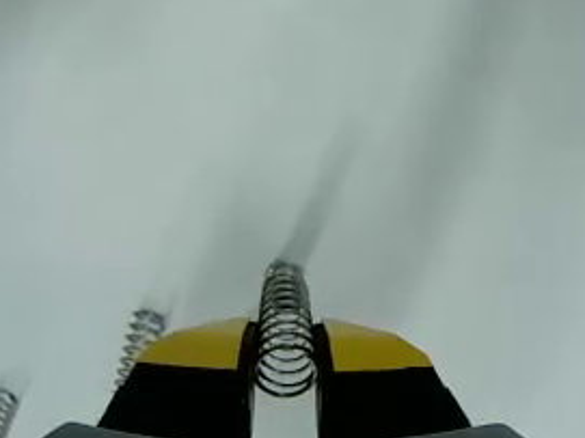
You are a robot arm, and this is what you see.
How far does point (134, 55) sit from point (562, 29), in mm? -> 240 mm
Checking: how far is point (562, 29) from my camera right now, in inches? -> 8.5 in
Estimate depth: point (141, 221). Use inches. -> 8.1 in
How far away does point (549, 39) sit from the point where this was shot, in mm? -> 215 mm
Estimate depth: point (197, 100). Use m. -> 0.207 m
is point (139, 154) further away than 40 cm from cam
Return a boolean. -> False
